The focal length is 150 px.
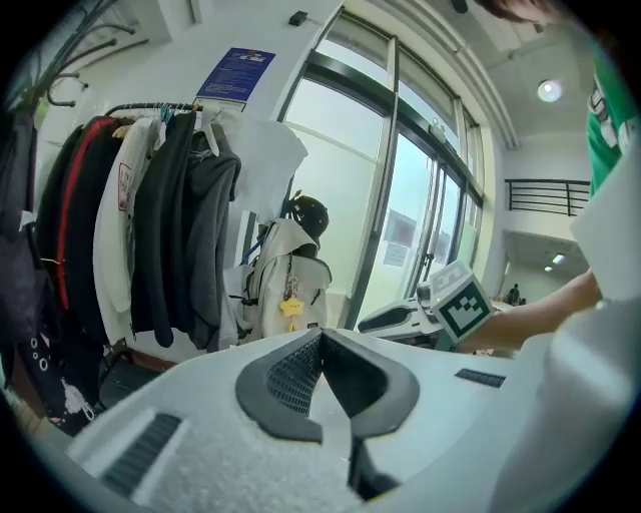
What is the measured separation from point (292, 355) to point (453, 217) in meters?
2.570

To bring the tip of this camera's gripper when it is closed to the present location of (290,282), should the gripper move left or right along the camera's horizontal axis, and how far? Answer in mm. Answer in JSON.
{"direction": "left", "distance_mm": 112}

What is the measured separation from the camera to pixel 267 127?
486 mm

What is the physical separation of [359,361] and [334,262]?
3.895 ft

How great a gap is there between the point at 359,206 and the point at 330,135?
25.39 inches

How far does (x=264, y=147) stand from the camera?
49.1 cm

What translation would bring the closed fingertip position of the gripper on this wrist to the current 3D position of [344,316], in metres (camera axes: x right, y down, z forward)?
(0.215, 0.534, 1.246)

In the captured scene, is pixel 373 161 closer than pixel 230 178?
No

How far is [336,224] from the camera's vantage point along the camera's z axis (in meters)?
1.195

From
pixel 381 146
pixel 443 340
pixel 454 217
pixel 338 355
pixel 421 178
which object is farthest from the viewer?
pixel 454 217

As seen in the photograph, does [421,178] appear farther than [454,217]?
No

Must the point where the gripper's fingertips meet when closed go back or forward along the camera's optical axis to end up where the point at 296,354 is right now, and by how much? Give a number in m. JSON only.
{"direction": "back", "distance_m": 0.039}

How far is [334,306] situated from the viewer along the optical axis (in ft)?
4.397

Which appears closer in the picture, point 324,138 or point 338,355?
point 338,355

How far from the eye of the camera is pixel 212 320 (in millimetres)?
385

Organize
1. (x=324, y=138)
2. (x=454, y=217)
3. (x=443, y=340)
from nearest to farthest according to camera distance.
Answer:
1. (x=443, y=340)
2. (x=324, y=138)
3. (x=454, y=217)

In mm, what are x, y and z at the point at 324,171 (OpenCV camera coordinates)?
(28, -638, 1087)

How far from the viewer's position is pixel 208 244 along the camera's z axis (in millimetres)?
386

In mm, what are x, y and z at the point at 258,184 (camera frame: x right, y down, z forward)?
(-217, -245, 486)

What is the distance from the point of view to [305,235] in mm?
607

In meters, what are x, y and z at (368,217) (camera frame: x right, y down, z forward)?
(0.410, -0.311, 1.249)

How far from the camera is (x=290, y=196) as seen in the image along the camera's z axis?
2.025 ft

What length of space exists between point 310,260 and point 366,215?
90.8 centimetres

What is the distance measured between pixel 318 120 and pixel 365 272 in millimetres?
1345

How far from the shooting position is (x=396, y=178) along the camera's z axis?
4.201 ft

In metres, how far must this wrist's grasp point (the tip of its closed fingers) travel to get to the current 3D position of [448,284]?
0.158

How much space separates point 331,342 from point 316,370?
0.080 feet
